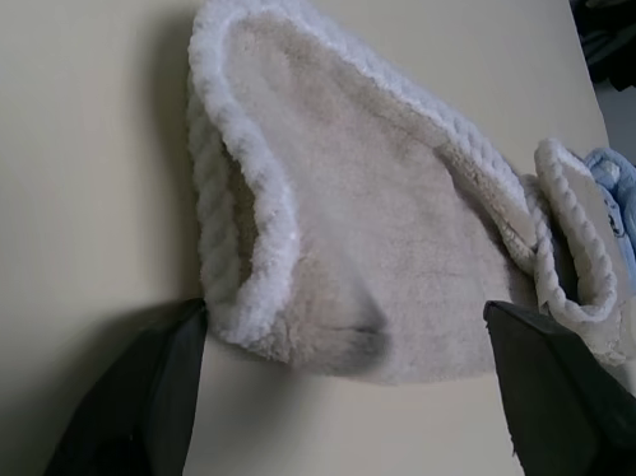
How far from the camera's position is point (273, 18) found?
0.469 ft

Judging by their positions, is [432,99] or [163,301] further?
[432,99]

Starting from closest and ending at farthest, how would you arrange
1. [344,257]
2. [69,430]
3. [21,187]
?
[69,430], [21,187], [344,257]

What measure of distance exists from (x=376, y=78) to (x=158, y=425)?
0.136 metres

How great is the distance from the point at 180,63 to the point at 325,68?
0.047 metres

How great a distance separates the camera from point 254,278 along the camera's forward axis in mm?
110

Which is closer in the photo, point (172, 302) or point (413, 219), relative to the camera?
point (172, 302)

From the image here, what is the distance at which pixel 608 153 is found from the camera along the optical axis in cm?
51.4

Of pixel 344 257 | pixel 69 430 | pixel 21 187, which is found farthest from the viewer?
pixel 344 257

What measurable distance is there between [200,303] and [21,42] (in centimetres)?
7.0

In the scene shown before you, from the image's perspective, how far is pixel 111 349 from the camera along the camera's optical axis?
106 mm

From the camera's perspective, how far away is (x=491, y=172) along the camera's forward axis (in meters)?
0.228

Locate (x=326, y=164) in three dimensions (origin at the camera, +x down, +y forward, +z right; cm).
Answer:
(-2.3, 16.6, 0.3)

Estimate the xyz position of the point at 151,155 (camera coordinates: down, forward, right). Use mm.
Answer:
(-21, 127, -43)

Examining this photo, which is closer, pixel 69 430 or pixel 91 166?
pixel 69 430

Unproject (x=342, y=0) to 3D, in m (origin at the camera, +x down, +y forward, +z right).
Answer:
(-0.105, 0.230, 0.010)

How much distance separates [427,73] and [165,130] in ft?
0.636

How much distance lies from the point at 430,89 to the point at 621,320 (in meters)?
0.164

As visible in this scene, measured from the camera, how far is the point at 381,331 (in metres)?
0.160

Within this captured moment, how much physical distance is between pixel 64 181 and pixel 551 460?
0.362 feet

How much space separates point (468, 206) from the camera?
246 mm

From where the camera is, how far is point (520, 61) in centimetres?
47.6

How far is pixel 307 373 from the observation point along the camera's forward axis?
0.150 meters
